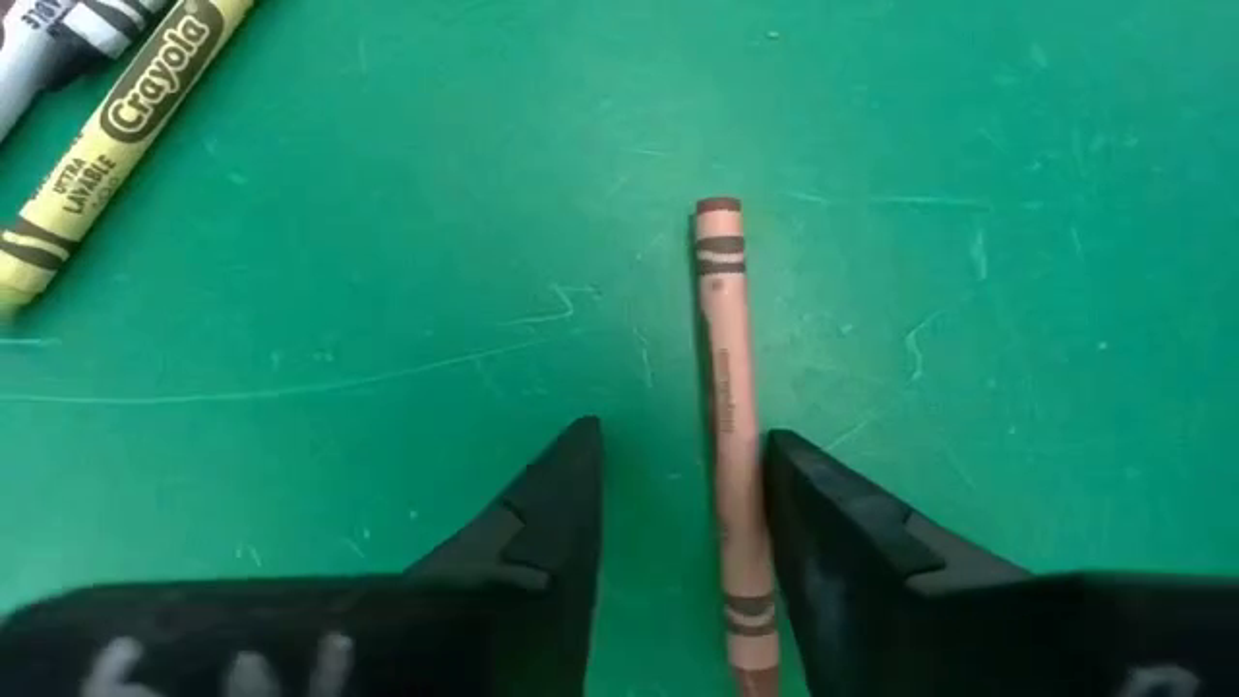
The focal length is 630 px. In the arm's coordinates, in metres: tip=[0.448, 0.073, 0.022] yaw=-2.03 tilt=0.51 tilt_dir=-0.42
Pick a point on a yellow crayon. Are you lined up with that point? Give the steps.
Yellow crayon: pixel (126, 134)
Spot straight below the gripper: (685, 458)
Offset right in the picture ≈ -0.091 m
Offset up in the picture ≈ 0.052 m
Picture right, in the arm's axes = (cos(yaw), sin(yaw)) = (cos(-2.03), sin(-2.03)) = (-0.443, -0.896)
Picture up, in the arm's axes = (-sin(yaw), cos(yaw)) = (0.896, -0.443)
Move = offset right × picture right + offset up × picture up = -0.091 × (-0.443, -0.896) + 0.052 × (0.896, -0.443) = (0.087, 0.058) m
Target = tip + move = (0.448, 0.073) + (0.087, 0.058) = (0.535, 0.131) m
Distance to move = √(0.087² + 0.058²) = 0.105 m
Lined up (within 0.02 m)? 0.105 ≥ 0.02, so no
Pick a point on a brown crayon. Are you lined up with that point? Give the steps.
Brown crayon: pixel (721, 332)
Spot straight below the gripper: (685, 458)
Offset right in the picture ≈ 0.005 m
Offset up in the picture ≈ 0.021 m
Picture right, in the arm's axes = (cos(yaw), sin(yaw)) = (cos(-2.03), sin(-2.03)) = (-0.443, -0.896)
Picture up, in the arm's axes = (-sin(yaw), cos(yaw)) = (0.896, -0.443)
Move = offset right × picture right + offset up × picture up = 0.005 × (-0.443, -0.896) + 0.021 × (0.896, -0.443) = (0.017, -0.014) m
Target = tip + move = (0.448, 0.073) + (0.017, -0.014) = (0.465, 0.059) m
Distance to move = √(0.017² + (-0.014)²) = 0.022 m
Lined up (within 0.02 m)? 0.022 ≥ 0.02, so no
